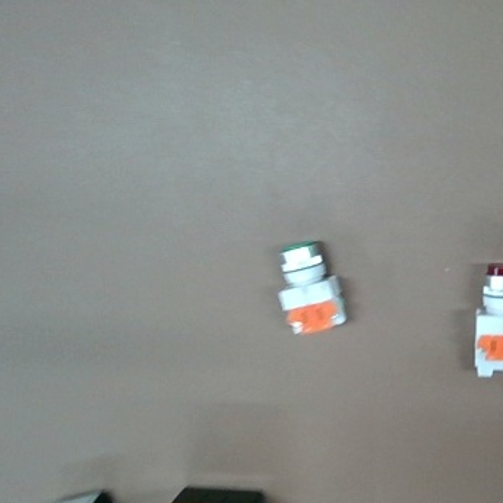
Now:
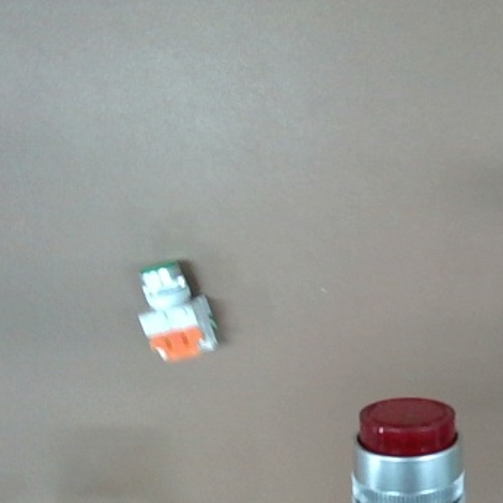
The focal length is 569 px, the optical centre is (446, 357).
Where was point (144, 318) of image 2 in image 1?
[283, 293]
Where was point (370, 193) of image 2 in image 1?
[496, 175]
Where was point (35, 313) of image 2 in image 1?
[182, 293]
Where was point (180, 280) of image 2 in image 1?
[318, 258]
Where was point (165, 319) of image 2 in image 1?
[303, 294]
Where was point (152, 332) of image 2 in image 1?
[290, 307]
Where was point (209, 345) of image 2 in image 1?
[340, 321]
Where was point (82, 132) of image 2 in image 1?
[237, 124]
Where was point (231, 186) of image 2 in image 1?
[367, 170]
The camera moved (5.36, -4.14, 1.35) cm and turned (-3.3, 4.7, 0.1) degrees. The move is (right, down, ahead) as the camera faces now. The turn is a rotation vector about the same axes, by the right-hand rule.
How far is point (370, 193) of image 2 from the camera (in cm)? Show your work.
In image 1: (496, 175)
Lens distortion: small
Corrected for the turn = (496, 175) rotated by (3.3, -4.7, -0.1) degrees = (449, 139)
Parallax in x = 449 - 370 = 79 px
Pixels from centre = 449 - 446 = 3 px
Depth = (focal length * move right - pixels from centre * move ahead) / parallax = (569 * 5.36 - 3 * 1.35) / 79 = (3049.84 - 4.05) / 79 = 3045.79 / 79 = 38.6 cm
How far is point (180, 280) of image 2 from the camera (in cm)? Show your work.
In image 1: (318, 258)
Lens distortion: small
Corrected for the turn = (318, 258) rotated by (3.3, -4.7, -0.1) degrees = (266, 221)
Parallax in x = 266 - 180 = 86 px
Pixels from centre = 266 - 446 = -180 px
Depth = (focal length * move right - pixels from centre * move ahead) / parallax = (569 * 5.36 - (-180) * 1.35) / 86 = (3049.84 - (-243)) / 86 = 3292.84 / 86 = 38.3 cm
